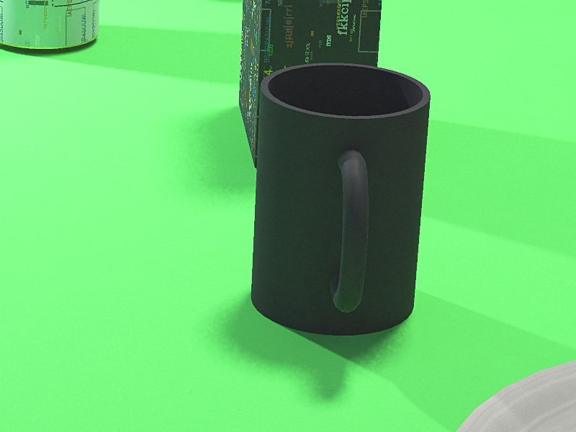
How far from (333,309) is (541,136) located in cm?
27.4

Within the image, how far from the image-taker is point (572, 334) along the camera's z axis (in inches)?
32.40

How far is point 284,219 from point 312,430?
0.10 m

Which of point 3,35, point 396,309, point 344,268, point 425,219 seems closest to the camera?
point 344,268

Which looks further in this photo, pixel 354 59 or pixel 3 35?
pixel 3 35

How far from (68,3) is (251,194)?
229 millimetres

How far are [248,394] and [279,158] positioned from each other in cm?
9.8

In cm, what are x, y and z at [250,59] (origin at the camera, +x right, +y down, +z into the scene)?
(-1.9, -7.9, 100.3)

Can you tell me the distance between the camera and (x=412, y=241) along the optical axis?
0.81m

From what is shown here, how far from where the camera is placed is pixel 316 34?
37.64 inches

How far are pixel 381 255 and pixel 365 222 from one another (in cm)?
4.9

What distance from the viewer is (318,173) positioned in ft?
2.58

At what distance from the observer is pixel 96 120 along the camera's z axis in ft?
3.39

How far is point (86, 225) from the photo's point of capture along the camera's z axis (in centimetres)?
90.4

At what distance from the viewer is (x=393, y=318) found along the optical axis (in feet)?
2.69

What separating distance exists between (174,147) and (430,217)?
146mm

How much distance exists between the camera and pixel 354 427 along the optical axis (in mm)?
740

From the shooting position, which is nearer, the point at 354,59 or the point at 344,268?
the point at 344,268

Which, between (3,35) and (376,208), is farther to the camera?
(3,35)

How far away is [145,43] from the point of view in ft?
3.79

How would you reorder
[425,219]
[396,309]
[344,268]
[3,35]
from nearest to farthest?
[344,268], [396,309], [425,219], [3,35]

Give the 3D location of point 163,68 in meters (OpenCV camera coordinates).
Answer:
(-0.070, -0.082, 1.116)

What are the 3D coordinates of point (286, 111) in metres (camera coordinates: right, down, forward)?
(-0.001, -0.041, 0.784)
